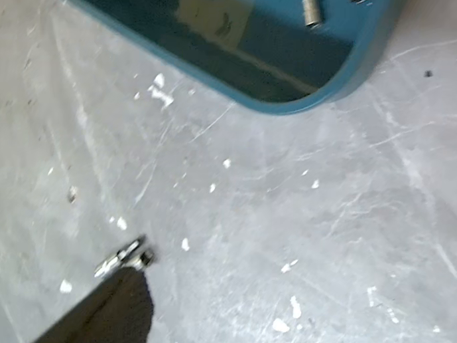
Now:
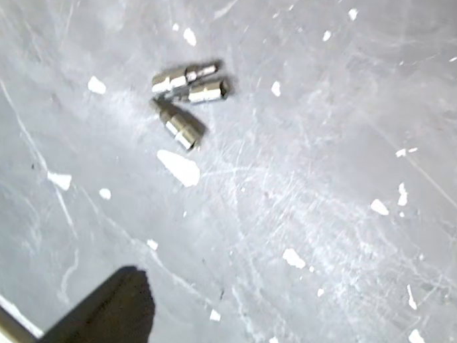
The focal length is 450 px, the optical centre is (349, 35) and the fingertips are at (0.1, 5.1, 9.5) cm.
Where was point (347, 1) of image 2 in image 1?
[221, 155]
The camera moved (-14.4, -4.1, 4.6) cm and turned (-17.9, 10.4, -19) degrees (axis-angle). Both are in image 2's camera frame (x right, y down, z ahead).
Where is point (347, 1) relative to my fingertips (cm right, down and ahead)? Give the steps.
In image 1: (221, 155)
Lens distortion: small
Corrected for the turn = (221, 155) rotated by (17.9, -10.4, 19) degrees = (120, -47)
Disparity in x = 120 - 347 = -227 px
Pixels from centre = 120 - 349 = -229 px
Depth = (focal length * move right - pixels from centre * move ahead) / disparity = (450 * (-14.4) - (-229) * 4.6) / (-227) = (-6480 - (-1053.4)) / (-227) = -5426.6 / (-227) = 23.9 cm
Right of the camera = (x - centre x) * depth / focal length = (347 - 349) * 23.9 / 450 = -0.1 cm
Down from the camera = (y - centre y) * depth / focal length = (1 - 35) * 23.9 / 450 = -1.8 cm
From the fingertips = (right, down, depth) - fingertips = (-0.1, -1.8, 23.9) - (0.1, 5.1, 9.5) = (-0.2, -6.9, 14.4) cm
Between the fingers? no
